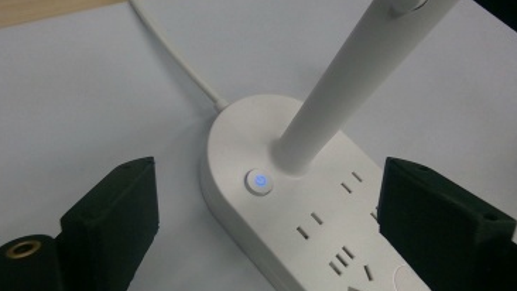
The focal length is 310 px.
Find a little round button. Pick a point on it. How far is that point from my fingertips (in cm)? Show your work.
Where the fingertips would meet: pixel (266, 175), depth ≈ 11.4 cm
Little round button: pixel (257, 180), depth ≈ 17.1 cm
Ahead = object depth - fingertip depth = 17.1 - 11.4 = 5.7 cm
Right of the fingertips ≈ 0.0 cm
Down from the fingertips ≈ 0.6 cm
Total distance = sqrt(ahead^2 + right^2 + down^2) = sqrt(5.7^2 + 0.0^2 + 0.6^2) = 5.7 cm
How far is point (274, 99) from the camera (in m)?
0.207
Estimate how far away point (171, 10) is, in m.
0.271
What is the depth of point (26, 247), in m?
0.064
